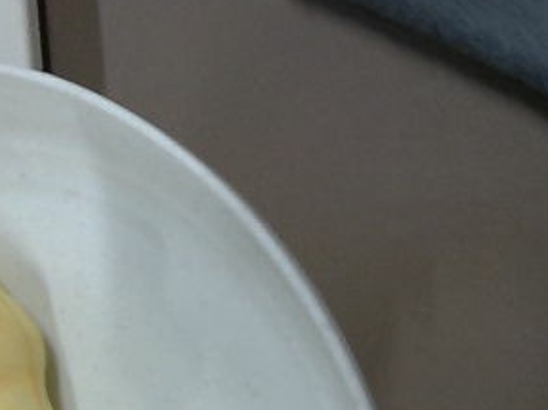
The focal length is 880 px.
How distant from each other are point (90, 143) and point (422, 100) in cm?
10.1

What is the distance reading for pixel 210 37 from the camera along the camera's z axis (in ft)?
0.881

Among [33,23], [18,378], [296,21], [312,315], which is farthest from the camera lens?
[33,23]

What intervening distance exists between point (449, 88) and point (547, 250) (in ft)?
0.166

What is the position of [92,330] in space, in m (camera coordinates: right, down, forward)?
(-0.038, 0.026, 0.192)

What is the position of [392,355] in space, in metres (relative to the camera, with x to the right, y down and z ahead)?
(0.033, 0.041, 0.246)

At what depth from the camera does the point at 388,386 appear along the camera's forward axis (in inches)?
9.71

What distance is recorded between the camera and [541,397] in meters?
0.230

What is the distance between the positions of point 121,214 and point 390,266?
9.0 cm

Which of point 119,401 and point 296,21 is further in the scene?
point 296,21

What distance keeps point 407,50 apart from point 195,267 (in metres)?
0.099

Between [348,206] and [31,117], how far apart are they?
0.100 meters

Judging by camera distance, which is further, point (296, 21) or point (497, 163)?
point (296, 21)

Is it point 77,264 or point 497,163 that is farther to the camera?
point 497,163

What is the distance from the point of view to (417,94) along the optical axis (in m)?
0.242

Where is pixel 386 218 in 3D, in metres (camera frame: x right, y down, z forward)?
(0.031, 0.004, 0.246)

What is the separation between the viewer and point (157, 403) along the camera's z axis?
0.616 ft

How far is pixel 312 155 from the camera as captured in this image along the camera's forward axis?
0.255 m

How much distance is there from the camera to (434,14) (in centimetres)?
23.1

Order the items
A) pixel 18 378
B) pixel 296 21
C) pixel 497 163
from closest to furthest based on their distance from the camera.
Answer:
pixel 18 378 < pixel 497 163 < pixel 296 21

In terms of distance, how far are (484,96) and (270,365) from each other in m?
0.101

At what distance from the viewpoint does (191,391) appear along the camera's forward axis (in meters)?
0.184

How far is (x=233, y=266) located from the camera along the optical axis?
0.175m
